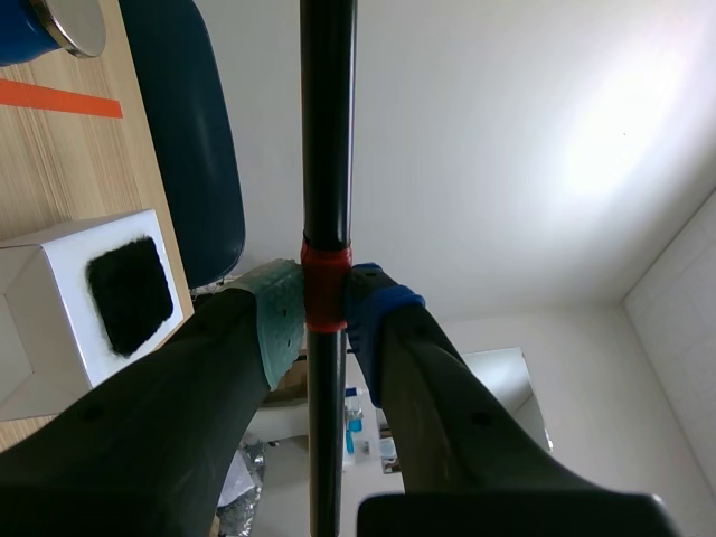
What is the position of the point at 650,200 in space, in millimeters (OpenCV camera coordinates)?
(1257, -287, 1904)

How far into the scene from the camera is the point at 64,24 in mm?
183

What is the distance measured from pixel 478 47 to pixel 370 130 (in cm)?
41.1

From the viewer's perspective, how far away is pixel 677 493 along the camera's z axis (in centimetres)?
216.8

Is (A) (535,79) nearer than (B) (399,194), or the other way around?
(A) (535,79)

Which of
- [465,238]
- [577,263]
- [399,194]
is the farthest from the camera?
[577,263]

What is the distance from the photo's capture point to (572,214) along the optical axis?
193.3 centimetres

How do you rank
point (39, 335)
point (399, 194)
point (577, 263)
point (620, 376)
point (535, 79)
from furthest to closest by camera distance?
point (620, 376)
point (577, 263)
point (399, 194)
point (535, 79)
point (39, 335)

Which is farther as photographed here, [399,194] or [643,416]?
[643,416]

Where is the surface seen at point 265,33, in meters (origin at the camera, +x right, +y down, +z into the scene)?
(-0.266, -0.626, 1.165)

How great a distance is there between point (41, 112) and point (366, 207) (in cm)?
143.0

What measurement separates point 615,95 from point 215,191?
54.38 inches

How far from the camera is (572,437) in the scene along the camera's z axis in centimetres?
235.9

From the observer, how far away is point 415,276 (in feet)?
7.444

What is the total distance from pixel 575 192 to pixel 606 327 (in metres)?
1.235

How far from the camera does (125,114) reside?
521mm

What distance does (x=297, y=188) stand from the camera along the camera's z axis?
5.420 ft

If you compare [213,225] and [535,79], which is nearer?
[213,225]

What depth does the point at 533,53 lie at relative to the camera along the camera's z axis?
128.6 cm

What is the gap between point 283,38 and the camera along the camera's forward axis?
3.874 ft

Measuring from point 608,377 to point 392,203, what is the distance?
1.735 m

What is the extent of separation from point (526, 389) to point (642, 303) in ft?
2.731

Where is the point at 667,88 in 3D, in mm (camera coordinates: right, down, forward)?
(1000, -586, 1427)
